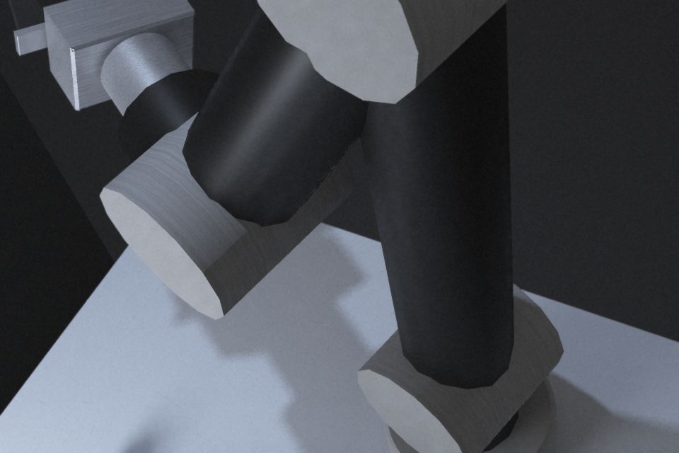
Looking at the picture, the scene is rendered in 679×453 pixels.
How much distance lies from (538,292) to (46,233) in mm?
947

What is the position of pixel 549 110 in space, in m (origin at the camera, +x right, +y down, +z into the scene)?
(0.420, -0.233, 2.160)

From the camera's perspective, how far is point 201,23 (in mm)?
2520

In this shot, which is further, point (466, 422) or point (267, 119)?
point (466, 422)

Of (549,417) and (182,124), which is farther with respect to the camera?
(549,417)

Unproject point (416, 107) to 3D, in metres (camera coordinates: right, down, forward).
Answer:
(0.036, -0.055, 0.498)

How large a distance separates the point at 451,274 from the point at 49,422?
1.561 feet

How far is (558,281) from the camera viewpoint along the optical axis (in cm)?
191.3

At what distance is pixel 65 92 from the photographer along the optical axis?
0.717 metres

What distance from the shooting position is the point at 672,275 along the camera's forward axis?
1.877 meters

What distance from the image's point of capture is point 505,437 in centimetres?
81.1

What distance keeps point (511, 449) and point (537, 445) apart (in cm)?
1.9

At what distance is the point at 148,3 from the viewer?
703mm

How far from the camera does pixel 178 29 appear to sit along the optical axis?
27.79 inches

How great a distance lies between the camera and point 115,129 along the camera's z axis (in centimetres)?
235.7

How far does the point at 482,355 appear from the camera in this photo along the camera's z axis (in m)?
0.698

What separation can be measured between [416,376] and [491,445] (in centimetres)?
11.5

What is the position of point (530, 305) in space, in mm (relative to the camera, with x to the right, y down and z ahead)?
(134, 55, 755)

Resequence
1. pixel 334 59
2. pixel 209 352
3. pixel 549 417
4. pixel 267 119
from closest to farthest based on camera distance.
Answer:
pixel 334 59, pixel 267 119, pixel 549 417, pixel 209 352

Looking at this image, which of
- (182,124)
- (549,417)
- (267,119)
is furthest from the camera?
(549,417)

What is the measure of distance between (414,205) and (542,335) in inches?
9.32

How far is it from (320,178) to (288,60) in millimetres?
95
